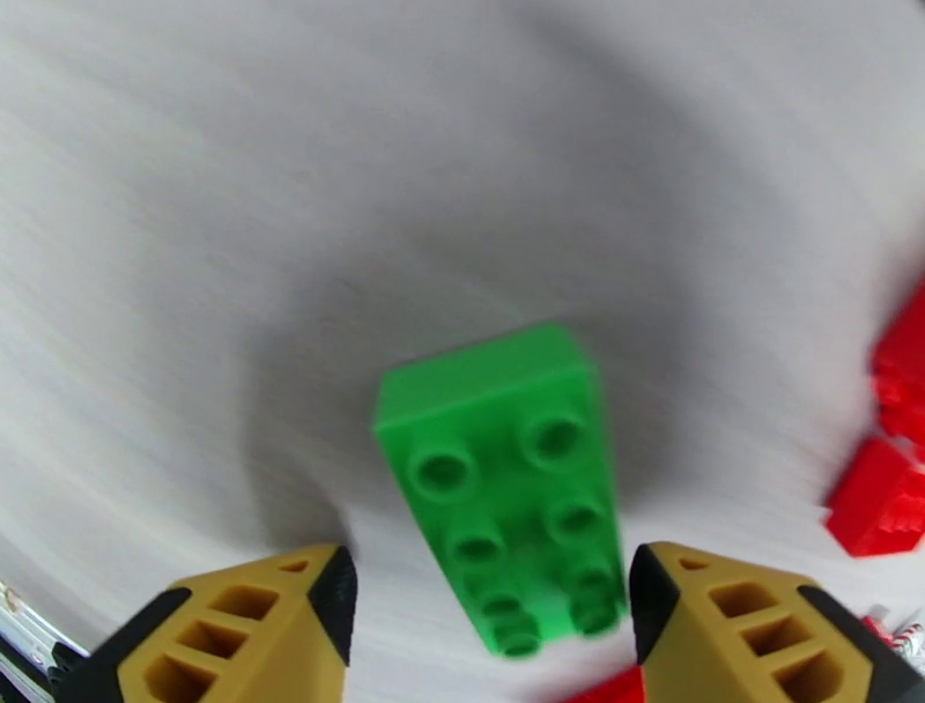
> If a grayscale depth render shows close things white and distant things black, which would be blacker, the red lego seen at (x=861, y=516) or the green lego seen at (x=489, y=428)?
the red lego
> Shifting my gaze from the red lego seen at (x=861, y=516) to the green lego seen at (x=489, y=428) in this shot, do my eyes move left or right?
left
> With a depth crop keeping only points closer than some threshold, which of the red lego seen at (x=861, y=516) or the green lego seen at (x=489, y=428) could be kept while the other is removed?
the green lego
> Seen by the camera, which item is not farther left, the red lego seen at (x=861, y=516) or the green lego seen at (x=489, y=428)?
the red lego
